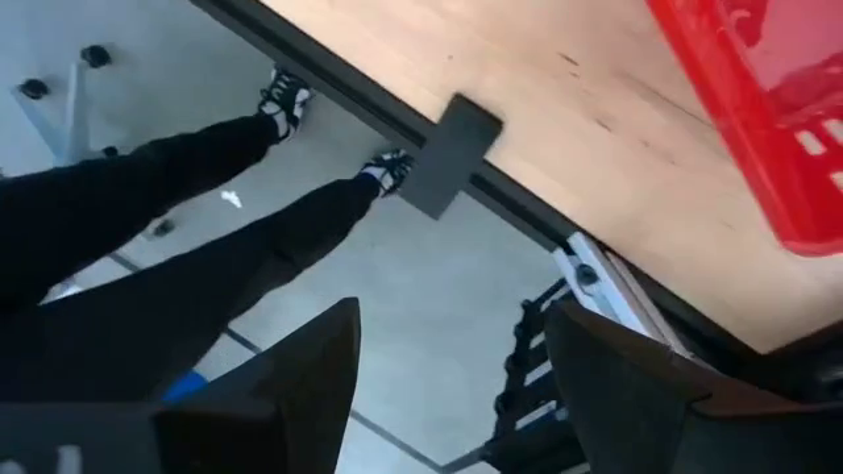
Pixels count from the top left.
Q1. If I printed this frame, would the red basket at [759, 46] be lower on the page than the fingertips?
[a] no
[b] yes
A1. [a]

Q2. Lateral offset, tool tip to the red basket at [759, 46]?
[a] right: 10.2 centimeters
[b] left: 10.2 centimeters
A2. [a]

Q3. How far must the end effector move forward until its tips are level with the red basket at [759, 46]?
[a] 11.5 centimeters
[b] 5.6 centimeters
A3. [b]

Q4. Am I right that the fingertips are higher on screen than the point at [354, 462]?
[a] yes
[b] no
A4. [a]

